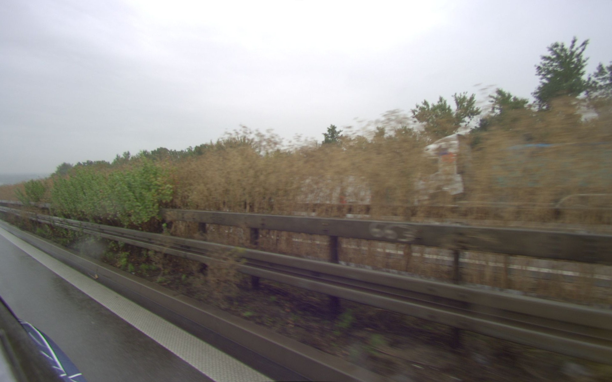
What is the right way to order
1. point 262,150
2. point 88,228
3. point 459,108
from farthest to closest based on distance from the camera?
point 88,228 > point 262,150 > point 459,108

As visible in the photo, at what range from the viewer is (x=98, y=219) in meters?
7.78

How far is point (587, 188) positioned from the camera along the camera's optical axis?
7.09 ft

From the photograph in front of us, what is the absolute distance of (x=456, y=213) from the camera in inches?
126

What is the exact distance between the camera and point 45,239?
9988 mm

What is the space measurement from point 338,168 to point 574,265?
214 centimetres

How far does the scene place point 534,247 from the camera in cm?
222

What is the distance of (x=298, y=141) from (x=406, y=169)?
311 cm

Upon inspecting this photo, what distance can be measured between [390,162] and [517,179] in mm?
1062

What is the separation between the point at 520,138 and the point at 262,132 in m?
3.21

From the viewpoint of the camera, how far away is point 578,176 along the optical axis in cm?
228

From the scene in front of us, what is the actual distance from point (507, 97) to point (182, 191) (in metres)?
5.41

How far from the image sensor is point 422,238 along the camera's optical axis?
2.72m

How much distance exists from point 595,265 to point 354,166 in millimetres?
2125

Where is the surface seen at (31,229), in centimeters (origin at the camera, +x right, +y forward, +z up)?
(-1073, 1265, -156)

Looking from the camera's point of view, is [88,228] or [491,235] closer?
[491,235]

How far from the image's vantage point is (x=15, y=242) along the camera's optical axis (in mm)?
10491

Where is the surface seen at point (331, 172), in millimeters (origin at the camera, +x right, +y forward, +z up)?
(351, 3654, 198)

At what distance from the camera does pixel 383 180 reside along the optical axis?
358 cm

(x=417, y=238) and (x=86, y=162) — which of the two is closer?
(x=417, y=238)

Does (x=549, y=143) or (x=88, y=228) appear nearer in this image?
(x=549, y=143)

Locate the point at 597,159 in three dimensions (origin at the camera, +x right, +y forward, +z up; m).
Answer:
(2.32, 2.49, 0.24)

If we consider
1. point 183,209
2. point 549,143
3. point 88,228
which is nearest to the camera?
point 549,143
